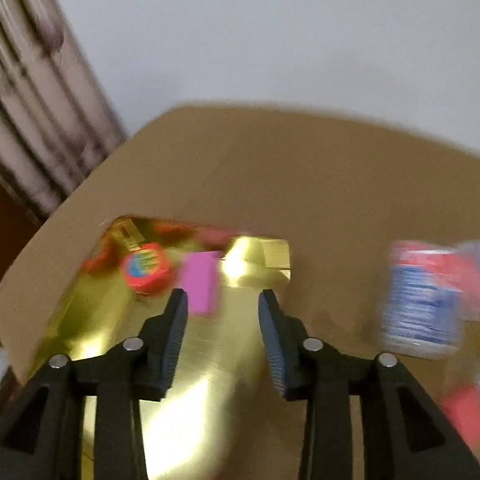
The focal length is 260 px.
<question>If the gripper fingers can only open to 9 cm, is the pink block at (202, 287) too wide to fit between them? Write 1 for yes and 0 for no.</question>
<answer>0</answer>
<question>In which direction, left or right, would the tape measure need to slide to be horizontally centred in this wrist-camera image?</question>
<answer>right</answer>
